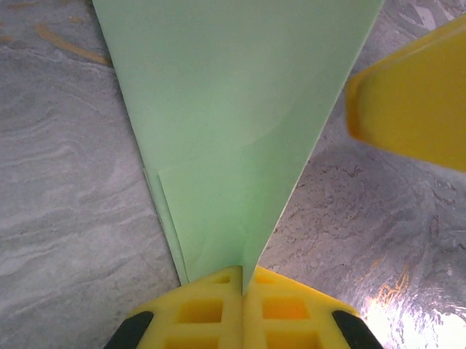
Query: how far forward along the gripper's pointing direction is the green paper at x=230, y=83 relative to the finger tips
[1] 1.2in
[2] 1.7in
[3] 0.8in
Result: [2]
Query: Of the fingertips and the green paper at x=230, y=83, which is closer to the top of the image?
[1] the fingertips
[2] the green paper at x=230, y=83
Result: [2]
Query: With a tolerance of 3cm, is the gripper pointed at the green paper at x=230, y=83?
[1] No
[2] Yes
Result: [1]
